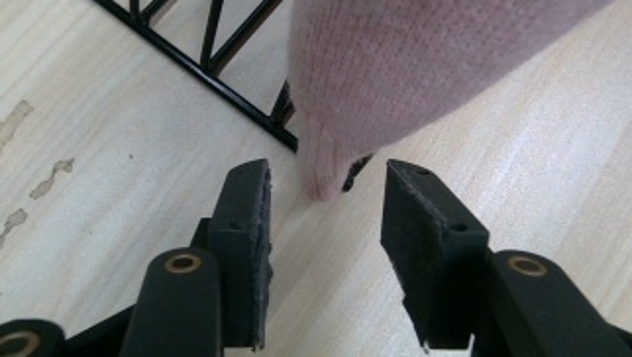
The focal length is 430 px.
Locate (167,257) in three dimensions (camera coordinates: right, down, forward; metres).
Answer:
(-0.025, 0.013, 0.071)

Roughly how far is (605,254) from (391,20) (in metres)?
0.14

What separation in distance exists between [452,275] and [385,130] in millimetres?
33

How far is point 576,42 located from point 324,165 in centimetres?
12.5

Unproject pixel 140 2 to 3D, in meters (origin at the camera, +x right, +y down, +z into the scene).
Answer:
(-0.067, -0.067, 0.156)

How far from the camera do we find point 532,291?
0.219 ft

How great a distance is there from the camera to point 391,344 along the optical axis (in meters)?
0.15

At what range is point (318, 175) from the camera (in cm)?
12.5

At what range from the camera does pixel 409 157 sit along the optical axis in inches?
6.21

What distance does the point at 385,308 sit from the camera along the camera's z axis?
0.15 m

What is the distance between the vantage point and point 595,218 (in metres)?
0.16

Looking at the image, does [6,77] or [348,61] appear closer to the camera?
[348,61]

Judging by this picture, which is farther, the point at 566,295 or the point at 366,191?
the point at 366,191

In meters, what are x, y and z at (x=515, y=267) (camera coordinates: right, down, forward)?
(0.033, 0.015, 0.073)

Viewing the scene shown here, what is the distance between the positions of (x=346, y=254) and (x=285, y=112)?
0.179ft

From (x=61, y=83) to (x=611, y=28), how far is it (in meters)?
0.21

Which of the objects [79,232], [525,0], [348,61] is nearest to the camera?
[525,0]

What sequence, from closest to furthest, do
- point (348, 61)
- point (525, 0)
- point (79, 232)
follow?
1. point (525, 0)
2. point (348, 61)
3. point (79, 232)

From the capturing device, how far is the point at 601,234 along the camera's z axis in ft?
0.52

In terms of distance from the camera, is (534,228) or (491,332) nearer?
(491,332)

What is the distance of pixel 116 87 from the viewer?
15.0cm

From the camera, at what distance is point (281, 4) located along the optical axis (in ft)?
0.53

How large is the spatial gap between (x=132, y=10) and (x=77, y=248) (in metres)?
0.09
